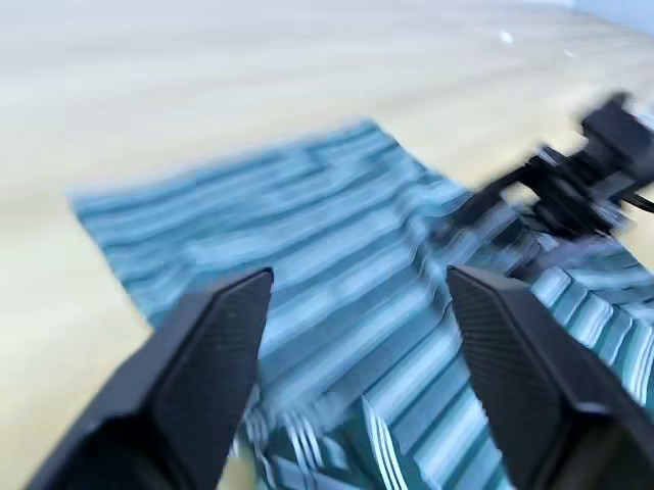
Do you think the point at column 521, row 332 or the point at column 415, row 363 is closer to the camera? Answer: It looks like the point at column 521, row 332 is nearer.
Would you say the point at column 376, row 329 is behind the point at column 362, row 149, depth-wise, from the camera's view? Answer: no
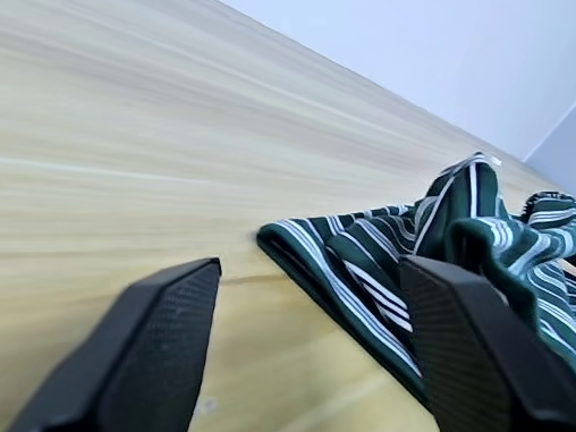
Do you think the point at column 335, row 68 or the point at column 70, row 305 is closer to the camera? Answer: It looks like the point at column 70, row 305 is nearer.
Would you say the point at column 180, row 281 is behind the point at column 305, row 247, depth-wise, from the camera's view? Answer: no
